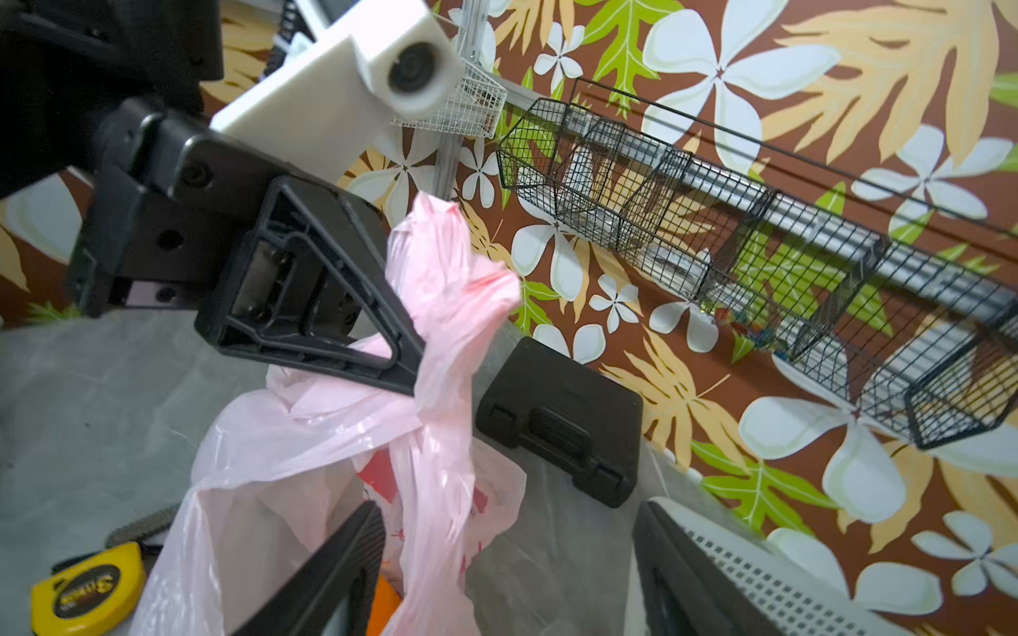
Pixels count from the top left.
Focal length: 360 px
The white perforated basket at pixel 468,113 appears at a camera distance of 61.5 centimetres.
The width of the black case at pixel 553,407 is 22.5 centimetres.
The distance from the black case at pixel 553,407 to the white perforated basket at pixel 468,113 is 47.9 centimetres.
